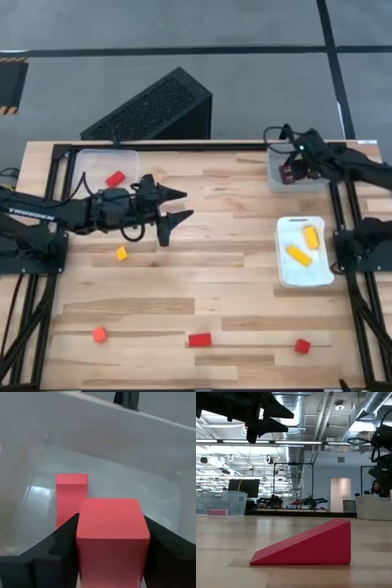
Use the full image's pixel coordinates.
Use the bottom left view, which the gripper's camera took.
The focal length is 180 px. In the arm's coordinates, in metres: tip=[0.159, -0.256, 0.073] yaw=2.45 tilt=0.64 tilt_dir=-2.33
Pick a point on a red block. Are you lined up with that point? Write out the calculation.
Red block: at (112, 530)
Where the gripper would land if lowered vertically: (106, 521)
Gap right in the picture ≈ -0.001 m
Gap up in the picture ≈ -0.008 m
Picture right, in the arm's axes = (cos(yaw), sin(yaw)) = (cos(2.45), sin(2.45)) = (-0.770, 0.638)
Picture up, in the arm's axes = (-sin(yaw), cos(yaw)) = (-0.638, -0.770)
Move = gap right · picture right + gap up · picture up = -0.001 · (-0.770, 0.638) + (-0.008) · (-0.638, -0.770) = (0.006, 0.006) m
Target = tip + move = (0.159, -0.256) + (0.006, 0.006) = (0.165, -0.250) m
Distance to move = √(0.006² + 0.006²) = 0.008 m
Lined up (within 0.02 m)? 0.008 < 0.02, so yes
